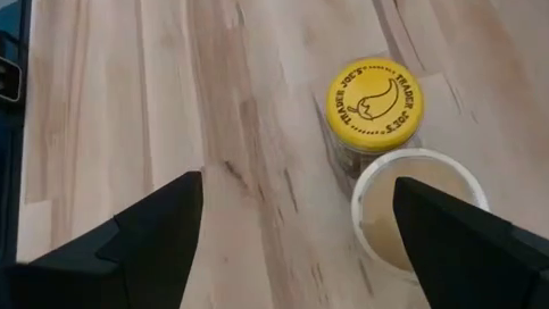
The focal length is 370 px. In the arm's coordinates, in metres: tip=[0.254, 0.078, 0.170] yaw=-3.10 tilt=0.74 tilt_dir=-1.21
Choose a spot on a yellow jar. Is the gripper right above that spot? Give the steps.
Yellow jar: pixel (374, 103)
Spot straight below the gripper: (346, 231)
Error right in the picture ≈ 0.025 m
Error up in the picture ≈ 0.054 m
Picture right, in the arm's axes = (cos(yaw), sin(yaw)) = (cos(-3.10), sin(-3.10)) = (-0.999, -0.042)
Picture up, in the arm's axes = (-sin(yaw), cos(yaw)) = (0.042, -0.999)
Move = error right * picture right + error up * picture up = 0.025 * (-0.999, -0.042) + 0.054 * (0.042, -0.999) = (-0.023, -0.055) m
New position = tip + move = (0.254, 0.078) + (-0.023, -0.055) = (0.231, 0.023) m
Distance to move = sqrt((-0.023)^2 + (-0.055)^2) = 0.060 m
Lined up (within 0.02 m)? 0.060 >= 0.02, so no
